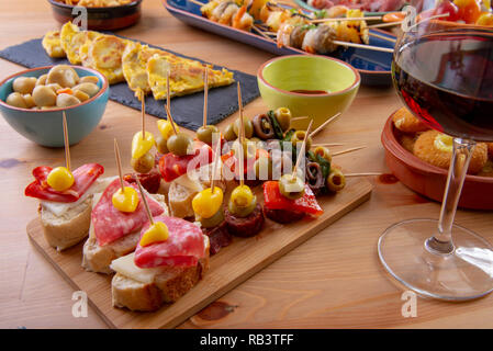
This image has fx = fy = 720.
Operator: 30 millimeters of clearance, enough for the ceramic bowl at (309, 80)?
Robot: Nope
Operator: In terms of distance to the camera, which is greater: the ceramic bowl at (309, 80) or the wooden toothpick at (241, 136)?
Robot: ceramic bowl
